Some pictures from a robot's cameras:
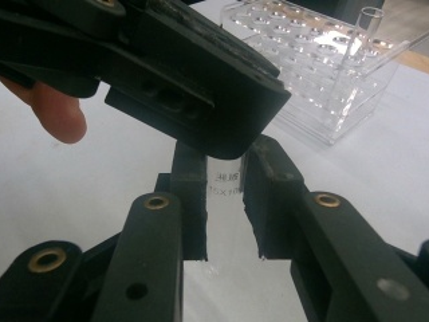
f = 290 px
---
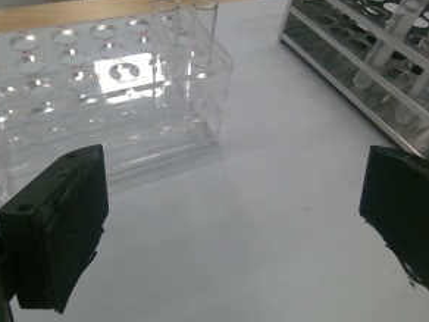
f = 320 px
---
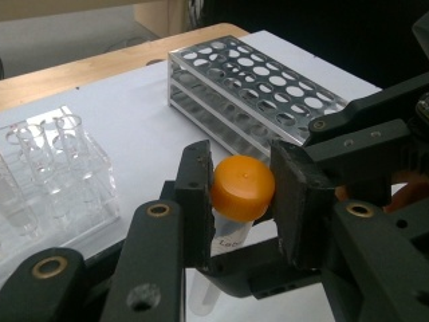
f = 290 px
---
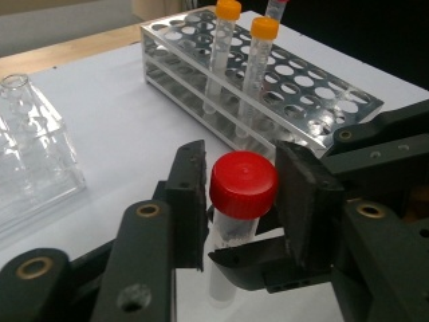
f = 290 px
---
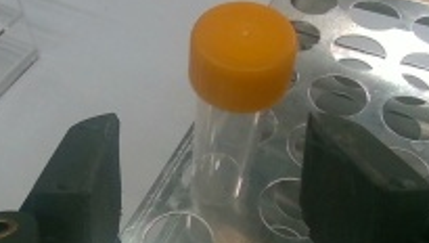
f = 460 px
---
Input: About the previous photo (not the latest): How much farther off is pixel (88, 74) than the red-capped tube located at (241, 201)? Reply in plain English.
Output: About 28.3cm further away.
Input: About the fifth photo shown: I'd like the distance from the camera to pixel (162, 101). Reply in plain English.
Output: It's about 25.1cm away.
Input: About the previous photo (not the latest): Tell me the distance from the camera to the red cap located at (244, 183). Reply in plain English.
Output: The red cap located at (244, 183) sits about 9.4cm away.
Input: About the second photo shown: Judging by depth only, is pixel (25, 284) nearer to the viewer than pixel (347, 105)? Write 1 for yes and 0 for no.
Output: 1
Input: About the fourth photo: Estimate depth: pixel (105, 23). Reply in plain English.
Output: 204.3cm.
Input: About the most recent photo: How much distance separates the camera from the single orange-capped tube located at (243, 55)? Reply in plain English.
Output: Somewhere near 8.6cm.
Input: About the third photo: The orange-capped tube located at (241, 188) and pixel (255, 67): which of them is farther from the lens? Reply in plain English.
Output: That would be pixel (255, 67).
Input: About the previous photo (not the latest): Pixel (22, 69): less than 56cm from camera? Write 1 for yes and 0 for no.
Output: 1
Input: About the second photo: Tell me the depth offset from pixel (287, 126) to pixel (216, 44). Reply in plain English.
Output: I'd say -7.0cm.
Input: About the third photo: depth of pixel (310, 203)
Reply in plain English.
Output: 7.5cm, roughly.
